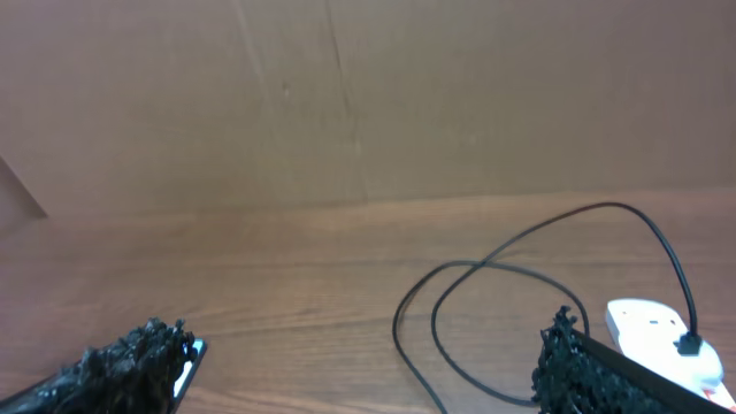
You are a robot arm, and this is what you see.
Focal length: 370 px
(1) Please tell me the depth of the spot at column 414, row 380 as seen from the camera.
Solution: Approximately 0.405 m
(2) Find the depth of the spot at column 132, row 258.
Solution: Approximately 0.700 m
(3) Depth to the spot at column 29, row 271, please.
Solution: Approximately 0.734 m
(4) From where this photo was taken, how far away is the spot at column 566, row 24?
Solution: Approximately 0.487 m
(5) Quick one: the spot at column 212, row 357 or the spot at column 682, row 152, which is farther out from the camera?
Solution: The spot at column 682, row 152
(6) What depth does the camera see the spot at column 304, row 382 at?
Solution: Approximately 0.427 m
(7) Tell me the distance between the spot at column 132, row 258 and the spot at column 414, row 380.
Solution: Approximately 0.581 m
